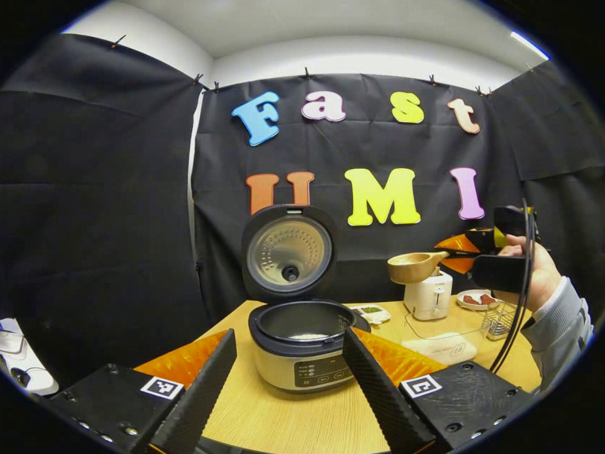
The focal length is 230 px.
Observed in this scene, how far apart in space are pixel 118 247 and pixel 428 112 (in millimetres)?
1575

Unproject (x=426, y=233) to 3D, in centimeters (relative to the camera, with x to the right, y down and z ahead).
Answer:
(55.1, 2.5, 89.8)

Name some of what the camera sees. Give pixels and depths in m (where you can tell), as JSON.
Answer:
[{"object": "wire chopstick holder", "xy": [499, 321]}, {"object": "rice cooker", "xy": [301, 360], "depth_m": 0.289}, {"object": "wooden spoon", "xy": [414, 266]}]

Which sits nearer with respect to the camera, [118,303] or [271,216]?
[271,216]

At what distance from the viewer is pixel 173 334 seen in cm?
80.4

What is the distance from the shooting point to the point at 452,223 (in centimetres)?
86.2

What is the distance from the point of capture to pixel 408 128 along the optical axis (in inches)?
36.27

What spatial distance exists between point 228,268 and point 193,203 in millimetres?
395

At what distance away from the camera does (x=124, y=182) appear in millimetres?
668

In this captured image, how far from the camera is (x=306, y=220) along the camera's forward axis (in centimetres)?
46.6

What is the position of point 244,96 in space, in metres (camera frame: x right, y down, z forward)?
(-0.306, -0.801, 1.003)

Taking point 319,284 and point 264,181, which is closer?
point 319,284

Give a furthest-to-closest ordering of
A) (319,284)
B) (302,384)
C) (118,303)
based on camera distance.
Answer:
(118,303) > (319,284) > (302,384)

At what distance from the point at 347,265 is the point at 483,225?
694 millimetres

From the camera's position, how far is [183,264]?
0.92m

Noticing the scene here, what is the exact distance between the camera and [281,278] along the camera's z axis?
0.50m

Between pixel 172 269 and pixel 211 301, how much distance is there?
11.02 inches

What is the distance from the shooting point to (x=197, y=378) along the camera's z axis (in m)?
0.07
